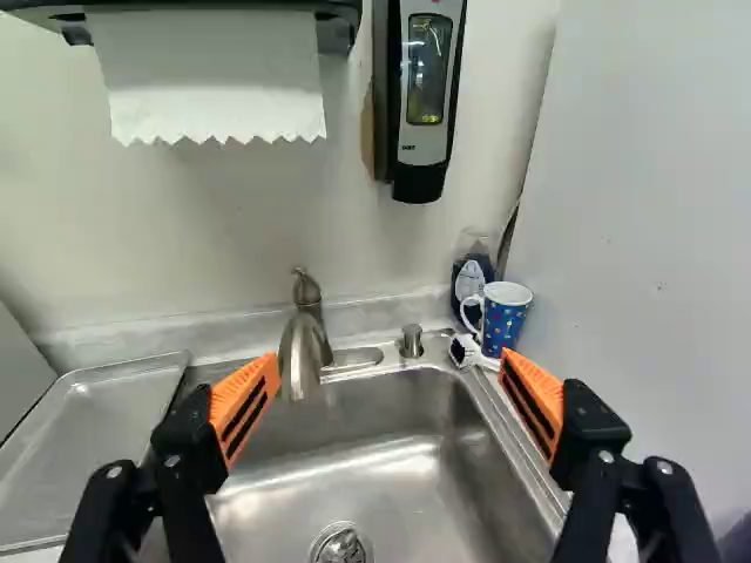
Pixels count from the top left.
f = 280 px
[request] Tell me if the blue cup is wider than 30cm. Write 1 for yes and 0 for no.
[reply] 0
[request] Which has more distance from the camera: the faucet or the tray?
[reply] tray
